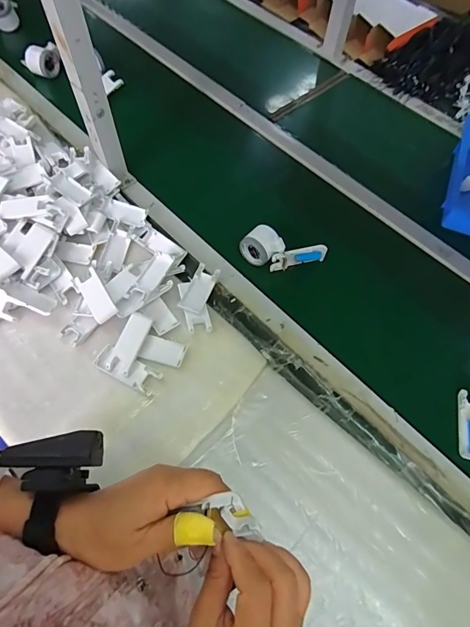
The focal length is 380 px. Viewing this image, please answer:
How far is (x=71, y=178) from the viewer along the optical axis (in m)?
0.711

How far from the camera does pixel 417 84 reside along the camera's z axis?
957mm

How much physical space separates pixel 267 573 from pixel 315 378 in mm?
364

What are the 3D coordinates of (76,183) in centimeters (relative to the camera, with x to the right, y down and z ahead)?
(-29.9, -24.4, 71.0)

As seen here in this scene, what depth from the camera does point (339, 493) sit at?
52.0 centimetres

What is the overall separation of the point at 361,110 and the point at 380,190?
214 mm

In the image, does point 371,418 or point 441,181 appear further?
point 441,181

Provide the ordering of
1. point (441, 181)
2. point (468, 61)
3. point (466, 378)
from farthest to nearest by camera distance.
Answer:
point (468, 61)
point (441, 181)
point (466, 378)

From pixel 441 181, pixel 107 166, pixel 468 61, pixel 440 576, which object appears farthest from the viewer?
pixel 468 61

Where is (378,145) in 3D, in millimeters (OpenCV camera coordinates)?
(356, -416, 936)

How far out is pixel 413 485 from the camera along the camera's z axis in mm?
534

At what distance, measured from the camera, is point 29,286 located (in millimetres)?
625

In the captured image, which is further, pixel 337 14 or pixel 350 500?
pixel 337 14

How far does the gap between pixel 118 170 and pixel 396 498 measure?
2.474 ft

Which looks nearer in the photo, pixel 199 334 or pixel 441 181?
pixel 199 334

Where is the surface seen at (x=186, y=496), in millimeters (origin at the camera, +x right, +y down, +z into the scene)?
(-36, 135, 278)

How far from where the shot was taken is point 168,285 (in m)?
0.638

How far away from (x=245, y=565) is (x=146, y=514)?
0.077 meters

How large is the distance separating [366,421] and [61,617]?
0.456 m

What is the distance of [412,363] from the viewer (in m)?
0.720

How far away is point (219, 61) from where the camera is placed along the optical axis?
1126 millimetres

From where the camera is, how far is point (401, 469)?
544 millimetres

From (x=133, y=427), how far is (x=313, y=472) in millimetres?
265
